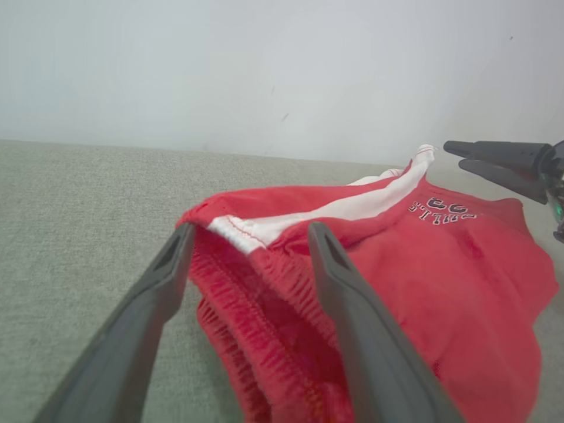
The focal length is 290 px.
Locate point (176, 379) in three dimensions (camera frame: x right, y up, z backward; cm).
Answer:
(-4.3, -6.9, -11.1)

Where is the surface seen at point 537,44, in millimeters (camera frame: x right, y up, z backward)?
(458, 301, -553)

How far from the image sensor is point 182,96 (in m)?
0.399

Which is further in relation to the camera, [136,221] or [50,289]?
[136,221]

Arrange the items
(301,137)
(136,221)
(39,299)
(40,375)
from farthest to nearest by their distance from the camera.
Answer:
(301,137) > (136,221) > (39,299) > (40,375)

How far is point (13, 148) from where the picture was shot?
0.666 ft

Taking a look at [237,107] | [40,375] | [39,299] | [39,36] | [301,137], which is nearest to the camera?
[40,375]

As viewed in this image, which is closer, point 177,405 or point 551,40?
point 177,405

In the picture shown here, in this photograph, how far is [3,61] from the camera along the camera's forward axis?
30.1 cm

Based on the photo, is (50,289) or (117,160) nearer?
(50,289)

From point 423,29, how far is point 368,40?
9.3cm

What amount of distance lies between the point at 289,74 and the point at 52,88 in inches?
12.64

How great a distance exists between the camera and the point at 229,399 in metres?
0.112

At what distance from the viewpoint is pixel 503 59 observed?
0.549m

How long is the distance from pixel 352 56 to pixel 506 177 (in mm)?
292

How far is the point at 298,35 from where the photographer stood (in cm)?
40.8

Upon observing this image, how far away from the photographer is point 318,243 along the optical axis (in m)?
0.097

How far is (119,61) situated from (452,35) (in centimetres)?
50.3

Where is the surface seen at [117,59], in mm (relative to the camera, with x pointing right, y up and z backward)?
(-206, 193, -346)

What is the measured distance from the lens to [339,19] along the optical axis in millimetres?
414

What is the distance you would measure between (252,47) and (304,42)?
75 mm

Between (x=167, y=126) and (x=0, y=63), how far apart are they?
0.207 m

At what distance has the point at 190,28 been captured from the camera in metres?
0.357
